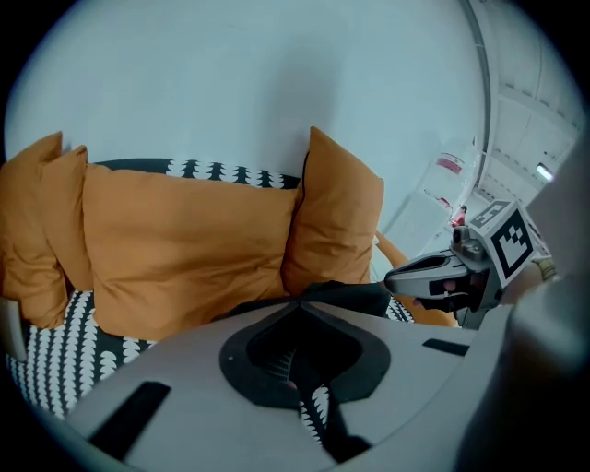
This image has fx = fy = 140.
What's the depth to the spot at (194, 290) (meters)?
0.215 meters.

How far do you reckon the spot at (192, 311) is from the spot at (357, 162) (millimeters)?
529 millimeters.

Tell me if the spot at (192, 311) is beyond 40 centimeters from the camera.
No.

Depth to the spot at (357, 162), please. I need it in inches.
14.0 inches.

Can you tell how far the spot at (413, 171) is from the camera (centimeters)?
64.7 centimeters.

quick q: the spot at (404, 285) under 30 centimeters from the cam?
Yes.

